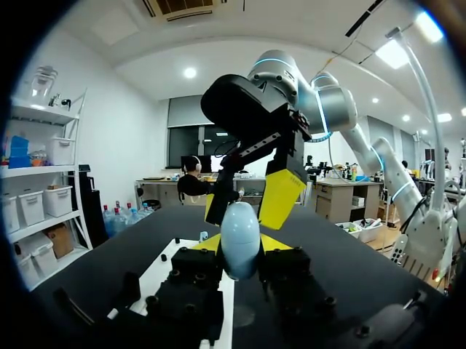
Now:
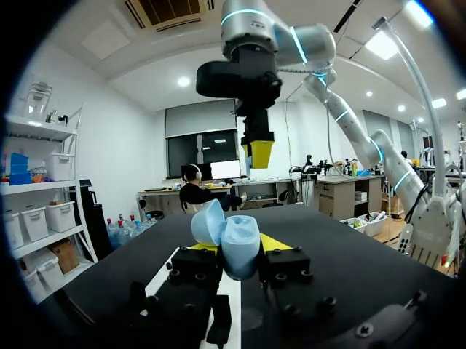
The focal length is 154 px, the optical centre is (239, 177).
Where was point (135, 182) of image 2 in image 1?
[133, 170]
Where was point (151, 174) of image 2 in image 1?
[151, 163]
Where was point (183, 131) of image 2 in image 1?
[186, 122]
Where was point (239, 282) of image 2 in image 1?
[236, 280]
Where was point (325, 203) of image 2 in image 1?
[322, 204]
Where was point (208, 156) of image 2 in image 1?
[209, 149]
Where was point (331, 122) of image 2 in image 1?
hidden
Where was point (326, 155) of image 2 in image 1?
[326, 158]
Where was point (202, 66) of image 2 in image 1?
moved
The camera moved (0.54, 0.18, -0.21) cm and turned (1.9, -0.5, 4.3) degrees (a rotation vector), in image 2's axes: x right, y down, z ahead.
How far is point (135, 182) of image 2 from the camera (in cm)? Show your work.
In image 1: (133, 170)
Lens distortion: too large to triangulate
Depth by eye ≈ 225.6 cm
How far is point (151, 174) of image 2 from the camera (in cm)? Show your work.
In image 1: (151, 163)
Lens distortion: too large to triangulate
Depth by eye ≈ 286.2 cm
